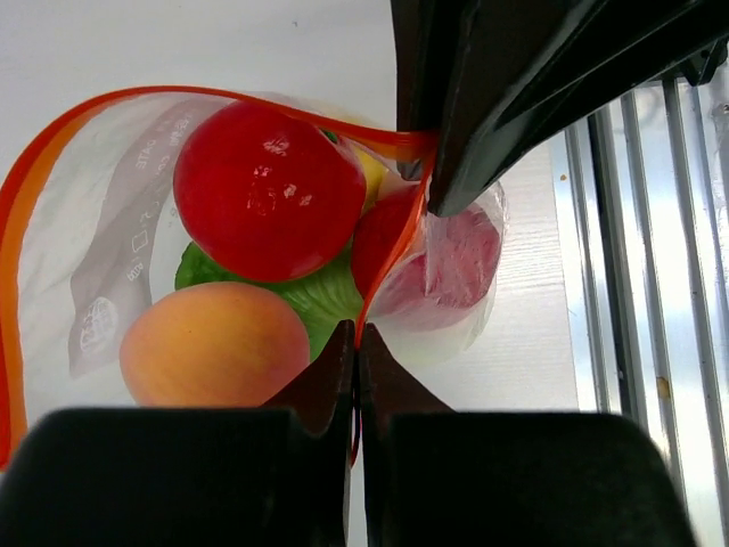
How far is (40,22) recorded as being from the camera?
39.4 centimetres

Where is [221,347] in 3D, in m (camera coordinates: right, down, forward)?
(-0.058, 0.028, 0.177)

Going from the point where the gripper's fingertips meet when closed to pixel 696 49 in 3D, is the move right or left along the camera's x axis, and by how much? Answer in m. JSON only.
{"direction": "right", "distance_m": 0.071}

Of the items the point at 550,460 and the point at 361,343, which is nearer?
the point at 550,460

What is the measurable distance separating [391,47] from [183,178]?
0.247m

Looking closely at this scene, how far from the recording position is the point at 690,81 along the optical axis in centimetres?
31.9

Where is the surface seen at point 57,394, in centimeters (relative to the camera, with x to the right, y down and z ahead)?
(-26.2, 9.9, 37.2)

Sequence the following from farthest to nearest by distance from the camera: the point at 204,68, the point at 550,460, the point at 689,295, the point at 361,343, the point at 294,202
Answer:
the point at 204,68 > the point at 689,295 > the point at 294,202 > the point at 361,343 > the point at 550,460

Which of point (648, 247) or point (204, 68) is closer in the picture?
point (648, 247)

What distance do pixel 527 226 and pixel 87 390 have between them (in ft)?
1.251

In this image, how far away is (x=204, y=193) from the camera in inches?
6.62

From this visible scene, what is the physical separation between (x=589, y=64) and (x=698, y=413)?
1.063 feet

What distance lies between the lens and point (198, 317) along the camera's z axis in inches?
7.09

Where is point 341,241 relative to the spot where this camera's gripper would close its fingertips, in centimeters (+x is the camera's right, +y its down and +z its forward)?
(-0.9, -3.5, 4.5)

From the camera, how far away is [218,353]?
176 mm

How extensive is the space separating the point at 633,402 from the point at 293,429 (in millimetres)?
351

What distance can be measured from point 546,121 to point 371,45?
0.950ft

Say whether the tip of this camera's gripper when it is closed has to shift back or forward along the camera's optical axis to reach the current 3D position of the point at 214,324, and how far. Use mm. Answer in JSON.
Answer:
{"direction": "forward", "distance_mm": 30}

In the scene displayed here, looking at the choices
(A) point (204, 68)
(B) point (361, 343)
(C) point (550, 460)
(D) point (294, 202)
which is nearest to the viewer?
(C) point (550, 460)

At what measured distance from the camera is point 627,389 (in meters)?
0.317

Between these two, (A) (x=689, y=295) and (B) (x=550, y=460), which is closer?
(B) (x=550, y=460)

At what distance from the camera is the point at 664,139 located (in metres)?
0.322

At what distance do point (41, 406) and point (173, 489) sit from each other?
1.452 ft

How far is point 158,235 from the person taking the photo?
36.3 cm

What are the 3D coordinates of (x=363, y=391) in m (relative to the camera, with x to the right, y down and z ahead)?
(0.000, 0.023, 0.090)

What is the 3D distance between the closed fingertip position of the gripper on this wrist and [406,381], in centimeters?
5.6

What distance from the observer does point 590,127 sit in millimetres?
333
